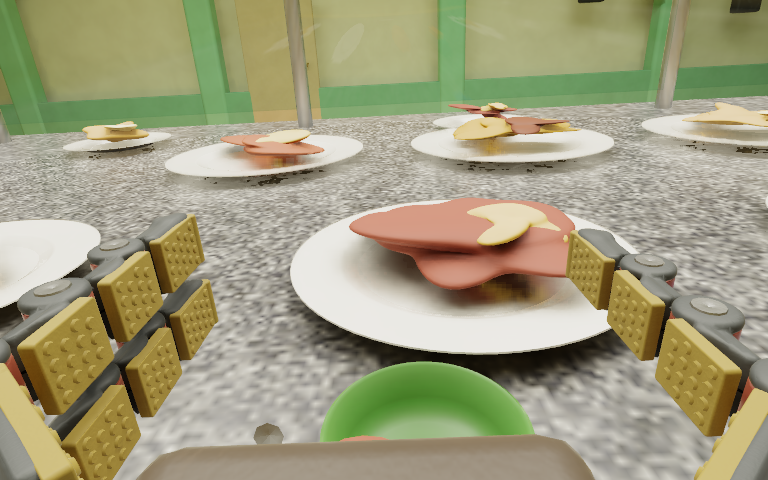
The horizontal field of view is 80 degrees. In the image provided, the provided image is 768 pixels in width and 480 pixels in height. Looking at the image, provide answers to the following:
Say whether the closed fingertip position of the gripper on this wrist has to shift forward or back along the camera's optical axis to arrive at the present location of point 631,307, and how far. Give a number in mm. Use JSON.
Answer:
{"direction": "back", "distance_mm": 45}

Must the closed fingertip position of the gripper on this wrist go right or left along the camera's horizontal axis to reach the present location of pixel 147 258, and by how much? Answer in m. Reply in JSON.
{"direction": "left", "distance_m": 0.068}

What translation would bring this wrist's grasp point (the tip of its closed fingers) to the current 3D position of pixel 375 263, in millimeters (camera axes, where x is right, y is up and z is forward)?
(-10, -19, 334)

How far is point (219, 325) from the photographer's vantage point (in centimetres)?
42.1

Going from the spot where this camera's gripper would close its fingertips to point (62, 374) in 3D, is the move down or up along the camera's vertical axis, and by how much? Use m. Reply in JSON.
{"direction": "down", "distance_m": 0.021}

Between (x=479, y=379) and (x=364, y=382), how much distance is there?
6.9 centimetres

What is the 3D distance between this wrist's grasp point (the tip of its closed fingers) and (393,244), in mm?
274

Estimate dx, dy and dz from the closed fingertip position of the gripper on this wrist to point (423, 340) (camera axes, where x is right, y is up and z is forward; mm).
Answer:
(29, -69, 176)

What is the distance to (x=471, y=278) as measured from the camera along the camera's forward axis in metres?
0.395

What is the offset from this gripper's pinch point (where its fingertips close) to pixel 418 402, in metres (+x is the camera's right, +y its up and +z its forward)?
(0.021, -0.095, 0.118)

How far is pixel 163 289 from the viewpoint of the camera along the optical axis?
0.144 m

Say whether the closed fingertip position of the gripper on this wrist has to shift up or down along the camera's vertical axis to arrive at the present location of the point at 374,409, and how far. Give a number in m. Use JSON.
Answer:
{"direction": "down", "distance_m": 0.096}

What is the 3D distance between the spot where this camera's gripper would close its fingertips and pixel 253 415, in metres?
0.204

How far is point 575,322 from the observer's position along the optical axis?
0.358 metres

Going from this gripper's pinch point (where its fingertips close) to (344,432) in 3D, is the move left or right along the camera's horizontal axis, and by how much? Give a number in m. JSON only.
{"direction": "left", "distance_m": 0.023}

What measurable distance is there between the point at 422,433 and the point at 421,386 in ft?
0.089

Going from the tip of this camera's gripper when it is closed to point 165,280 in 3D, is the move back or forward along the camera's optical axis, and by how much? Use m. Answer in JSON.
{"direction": "back", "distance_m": 0.027}

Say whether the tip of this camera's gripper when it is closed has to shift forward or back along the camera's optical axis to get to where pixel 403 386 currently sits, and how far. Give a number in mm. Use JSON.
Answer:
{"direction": "forward", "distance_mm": 116}

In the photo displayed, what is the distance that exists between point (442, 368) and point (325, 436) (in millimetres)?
84

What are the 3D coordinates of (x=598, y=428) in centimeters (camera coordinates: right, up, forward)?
(13.5, -11.9, 28.7)
